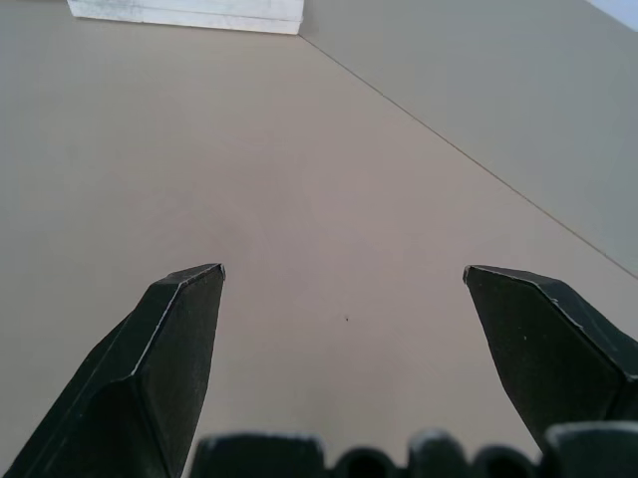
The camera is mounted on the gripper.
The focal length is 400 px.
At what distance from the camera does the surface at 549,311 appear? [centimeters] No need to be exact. Around 7 cm.
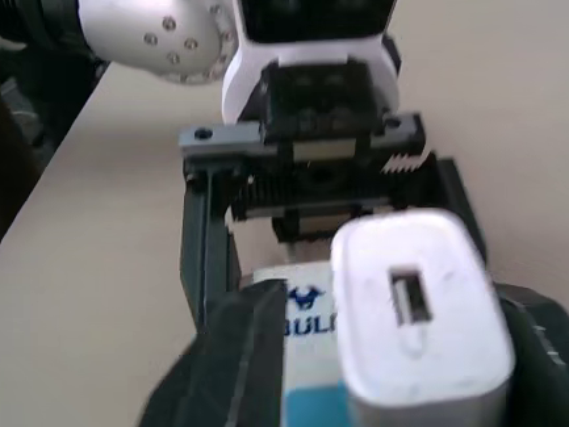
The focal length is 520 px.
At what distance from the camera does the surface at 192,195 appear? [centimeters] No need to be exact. Around 17 cm.
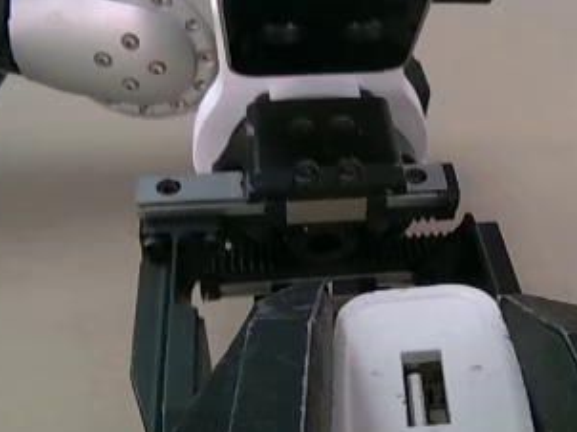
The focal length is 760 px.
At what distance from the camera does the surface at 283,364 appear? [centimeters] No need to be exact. Around 7 cm.
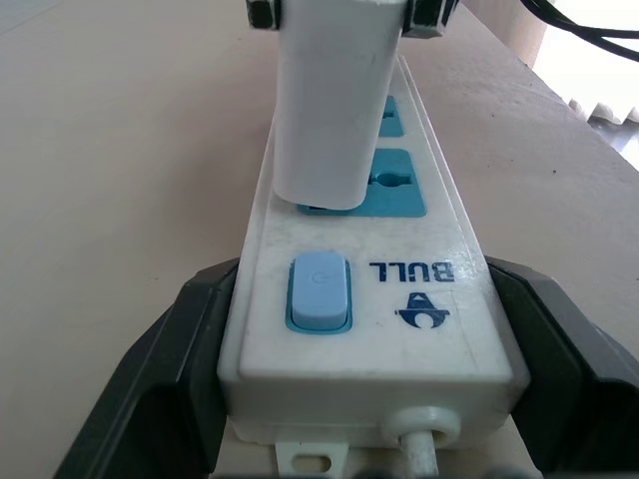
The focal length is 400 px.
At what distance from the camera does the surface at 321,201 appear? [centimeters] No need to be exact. Around 10 cm.
